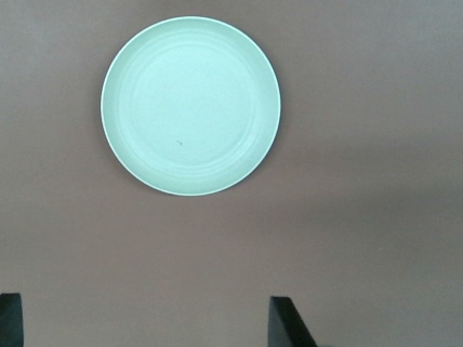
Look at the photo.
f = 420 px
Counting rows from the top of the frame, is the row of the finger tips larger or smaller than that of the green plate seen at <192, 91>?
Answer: Larger.
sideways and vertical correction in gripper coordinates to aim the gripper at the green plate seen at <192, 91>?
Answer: 0.034 metres to the right; 0.093 metres up.
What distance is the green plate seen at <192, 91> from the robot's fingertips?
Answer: 0.405 metres.
